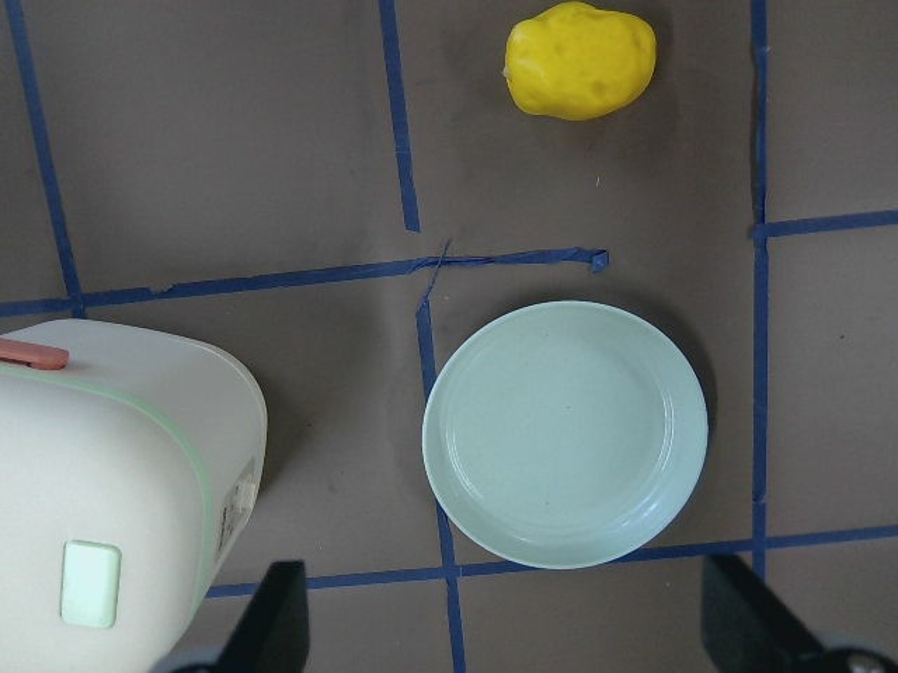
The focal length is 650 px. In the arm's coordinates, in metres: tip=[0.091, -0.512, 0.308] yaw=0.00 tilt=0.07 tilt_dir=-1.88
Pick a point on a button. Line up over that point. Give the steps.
Button: pixel (91, 564)
Where the gripper would land: (479, 354)
Gap right in the picture ≈ -0.184 m
Gap up in the picture ≈ -0.066 m
Picture right, in the arm's axes = (cos(yaw), sin(yaw)) = (cos(0.00), sin(0.00)) = (1.000, 0.000)
Picture up, in the arm's axes = (-sin(yaw), cos(yaw)) = (0.000, 1.000)
Move = gap right * picture right + gap up * picture up = -0.184 * (1.000, 0.000) + (-0.066) * (0.000, 1.000) = (-0.184, -0.066) m
New position = tip + move = (0.091, -0.512) + (-0.184, -0.066) = (-0.093, -0.578) m
Length of the move = sqrt((-0.184)^2 + (-0.066)^2) = 0.195 m
Already lined up (within 0.02 m)? 0.195 >= 0.02, so no
